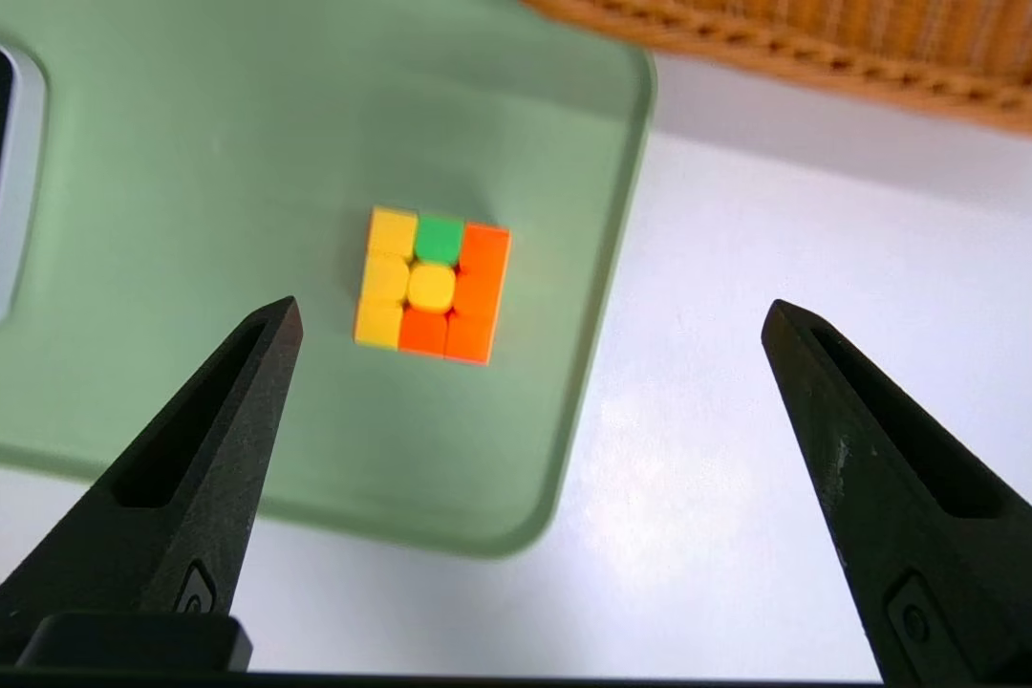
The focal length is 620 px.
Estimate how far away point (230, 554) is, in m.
0.086
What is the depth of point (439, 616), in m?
0.334
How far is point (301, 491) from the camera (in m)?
0.321
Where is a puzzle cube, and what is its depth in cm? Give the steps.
Position in the image: (433, 286)
Opposite edges: (419, 353), (443, 216)
Apparent size = sqrt((443 - 419)^2 + (353 - 216)^2) = 139 px
Physical size ≈ 5.7 cm
Depth = focal length * physical size / apparent size = 620 * 5.7 / 139 = 25.4 cm
